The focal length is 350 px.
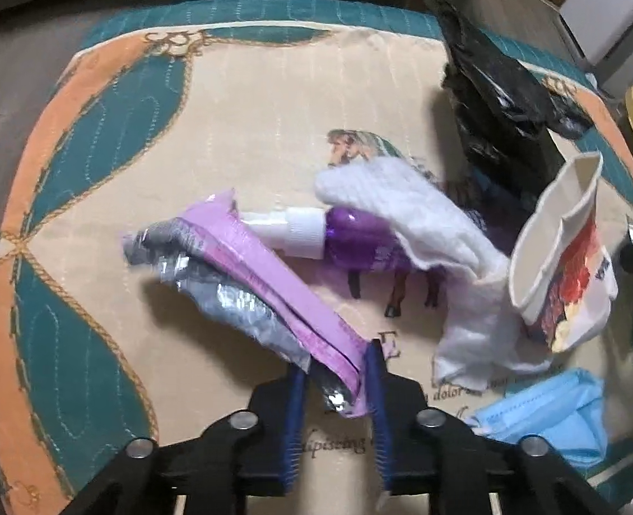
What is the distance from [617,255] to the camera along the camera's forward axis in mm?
182

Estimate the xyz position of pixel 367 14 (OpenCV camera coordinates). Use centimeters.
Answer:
(3.6, -19.1, 22.0)

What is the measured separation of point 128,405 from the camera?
12.6 cm

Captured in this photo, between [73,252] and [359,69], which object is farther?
[359,69]

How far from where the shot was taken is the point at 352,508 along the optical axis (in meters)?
0.12

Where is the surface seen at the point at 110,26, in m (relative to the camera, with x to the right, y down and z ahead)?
(-0.172, -0.190, 0.198)

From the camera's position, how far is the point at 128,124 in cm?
17.3

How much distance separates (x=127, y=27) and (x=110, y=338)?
0.23m

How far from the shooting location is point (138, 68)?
18.5 cm

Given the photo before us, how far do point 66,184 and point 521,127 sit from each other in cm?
23.6

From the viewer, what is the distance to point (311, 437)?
132 millimetres

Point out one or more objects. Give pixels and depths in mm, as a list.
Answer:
- purple spray bottle (339, 234): 143 mm
- patterned cushion (85, 212): 153 mm
- white tissue (428, 229): 126 mm
- blue face mask (551, 414): 119 mm
- crushed red-and-white paper cup (563, 269): 127 mm
- black plastic bag (494, 118): 134 mm

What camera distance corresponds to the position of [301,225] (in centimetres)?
14.2

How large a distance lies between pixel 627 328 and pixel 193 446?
261 mm

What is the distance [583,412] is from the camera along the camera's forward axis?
119mm

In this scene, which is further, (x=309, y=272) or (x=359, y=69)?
(x=359, y=69)

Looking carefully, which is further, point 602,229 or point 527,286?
point 602,229

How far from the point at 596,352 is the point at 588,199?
0.359 feet
